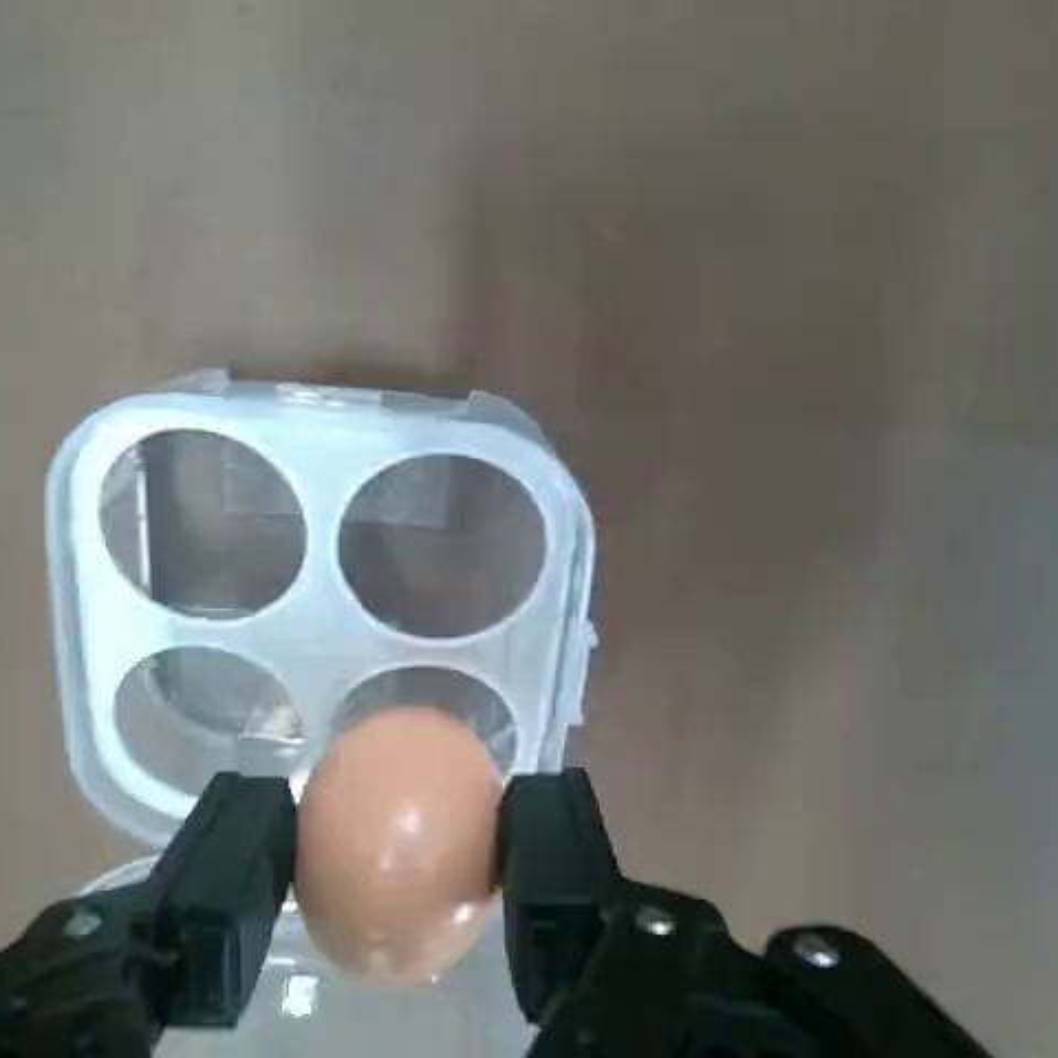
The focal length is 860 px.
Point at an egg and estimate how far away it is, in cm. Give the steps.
Location: (397, 810)
Edges: (388, 984), (406, 707)
Apparent size = sqrt((406 - 388)^2 + (984 - 707)^2) = 278 px
Physical size ≈ 4.1 cm
Depth = focal length * physical size / apparent size = 860 * 4.1 / 278 = 12.7 cm
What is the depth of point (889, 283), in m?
0.178
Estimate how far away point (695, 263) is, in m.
0.177
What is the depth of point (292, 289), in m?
0.179
